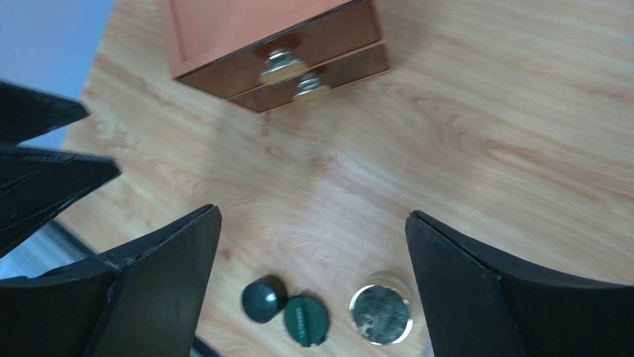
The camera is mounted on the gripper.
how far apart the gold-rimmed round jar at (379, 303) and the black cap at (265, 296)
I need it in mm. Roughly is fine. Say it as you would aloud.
one hundred twenty-six millimetres
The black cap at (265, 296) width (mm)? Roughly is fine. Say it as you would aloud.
fifty-one millimetres
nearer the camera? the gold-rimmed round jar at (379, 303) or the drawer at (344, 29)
the drawer
